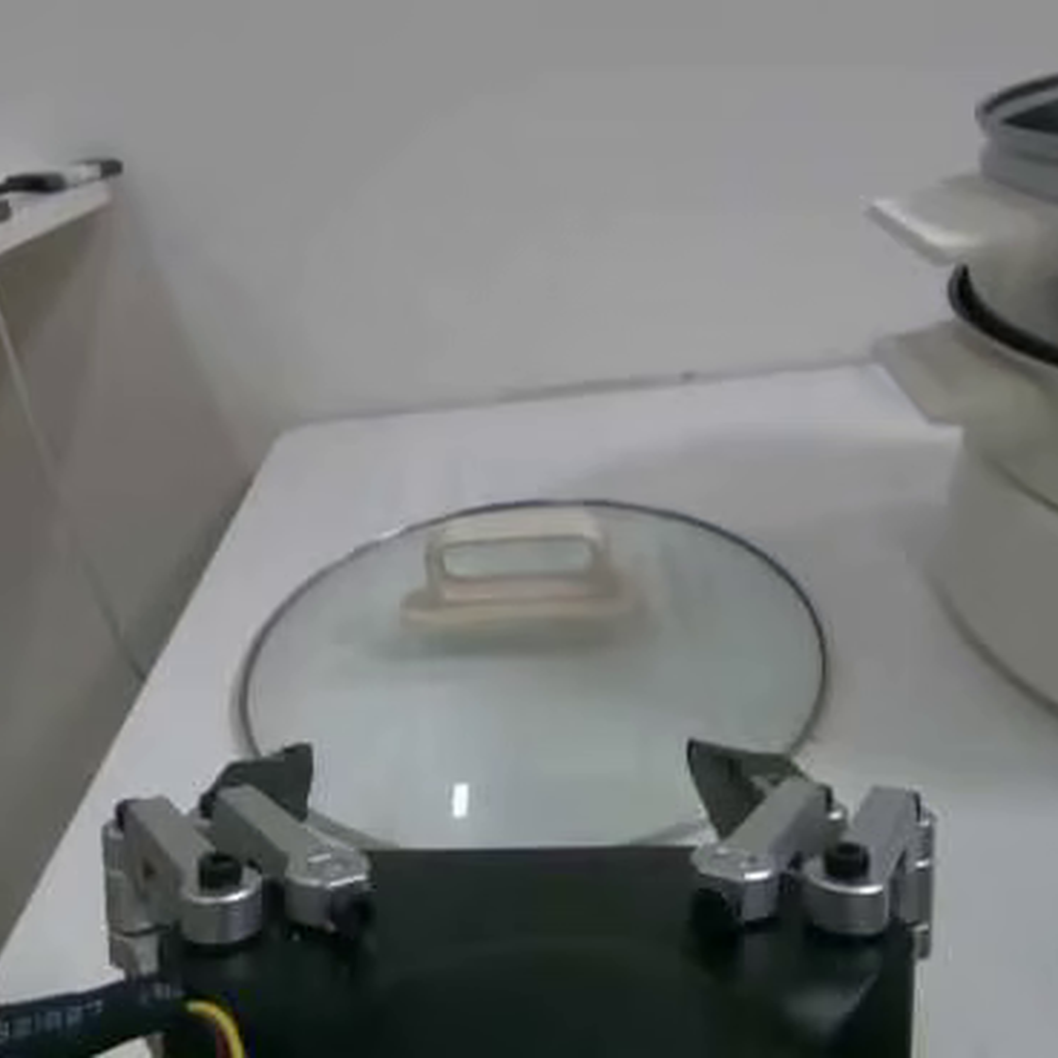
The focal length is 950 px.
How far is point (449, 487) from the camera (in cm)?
64.6
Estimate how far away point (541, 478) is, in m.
0.635
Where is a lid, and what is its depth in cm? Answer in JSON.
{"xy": [498, 665], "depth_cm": 46.0}
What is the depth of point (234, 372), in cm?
78.5
